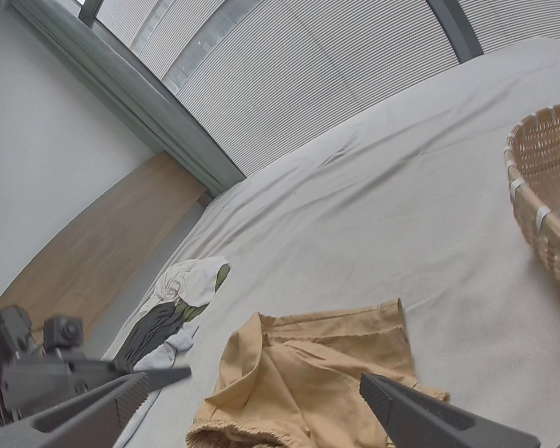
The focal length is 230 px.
The spot at (280, 81) closer than the spot at (206, 207)? (yes/no)
=> Yes
How much farther into the scene does the spot at (254, 105) lie than the spot at (456, 359)?
=> 1.068 meters
Okay, the spot at (414, 120) versus the spot at (342, 353): which one's closer to the camera?
=> The spot at (342, 353)
What depth does the camera see the spot at (188, 265) at?
=> 0.624 meters
